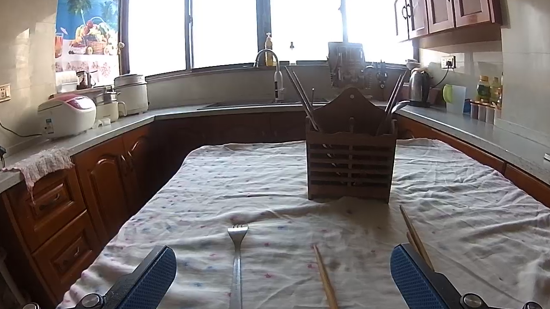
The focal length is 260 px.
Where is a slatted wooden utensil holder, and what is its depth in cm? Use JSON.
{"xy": [351, 161], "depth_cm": 40.7}
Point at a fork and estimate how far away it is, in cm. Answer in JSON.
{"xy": [238, 230], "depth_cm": 33.7}
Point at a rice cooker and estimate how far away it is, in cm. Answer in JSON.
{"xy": [68, 114], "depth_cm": 93.7}
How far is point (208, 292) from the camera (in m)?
0.240
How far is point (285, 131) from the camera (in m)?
1.452
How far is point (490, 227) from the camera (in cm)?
29.8
